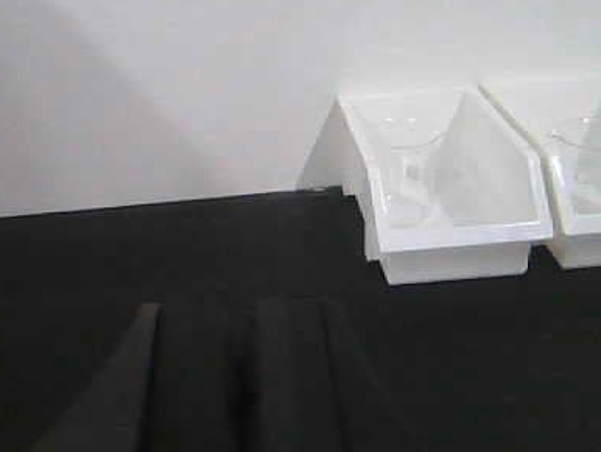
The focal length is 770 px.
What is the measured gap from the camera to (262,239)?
2.650 feet

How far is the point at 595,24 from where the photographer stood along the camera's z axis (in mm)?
843

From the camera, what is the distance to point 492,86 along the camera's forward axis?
0.857 meters

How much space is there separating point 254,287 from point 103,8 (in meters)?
0.326

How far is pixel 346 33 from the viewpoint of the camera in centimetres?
81.4

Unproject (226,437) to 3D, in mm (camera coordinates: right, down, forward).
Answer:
(-8, 23, 87)

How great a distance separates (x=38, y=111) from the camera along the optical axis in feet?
2.673

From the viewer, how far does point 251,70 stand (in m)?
0.821

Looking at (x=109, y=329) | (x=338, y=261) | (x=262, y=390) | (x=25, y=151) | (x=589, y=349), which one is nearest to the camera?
(x=262, y=390)

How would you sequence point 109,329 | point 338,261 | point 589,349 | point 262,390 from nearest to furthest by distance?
1. point 262,390
2. point 589,349
3. point 109,329
4. point 338,261

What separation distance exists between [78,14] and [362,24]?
0.299 m

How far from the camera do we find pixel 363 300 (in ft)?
2.341

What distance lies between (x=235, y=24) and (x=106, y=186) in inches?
9.50

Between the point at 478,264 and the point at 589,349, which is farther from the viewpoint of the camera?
the point at 478,264

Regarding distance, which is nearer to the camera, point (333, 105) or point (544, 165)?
point (544, 165)

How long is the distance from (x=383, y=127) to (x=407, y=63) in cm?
7.4

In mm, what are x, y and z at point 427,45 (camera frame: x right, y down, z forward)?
(137, -195, 832)

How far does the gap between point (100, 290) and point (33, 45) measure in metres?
0.269

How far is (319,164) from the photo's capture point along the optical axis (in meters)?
0.890

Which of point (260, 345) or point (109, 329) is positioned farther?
point (109, 329)

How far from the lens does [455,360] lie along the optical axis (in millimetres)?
642

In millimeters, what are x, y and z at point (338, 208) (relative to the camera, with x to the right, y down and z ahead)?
(42, -20, 856)

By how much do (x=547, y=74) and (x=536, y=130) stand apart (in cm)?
13.8
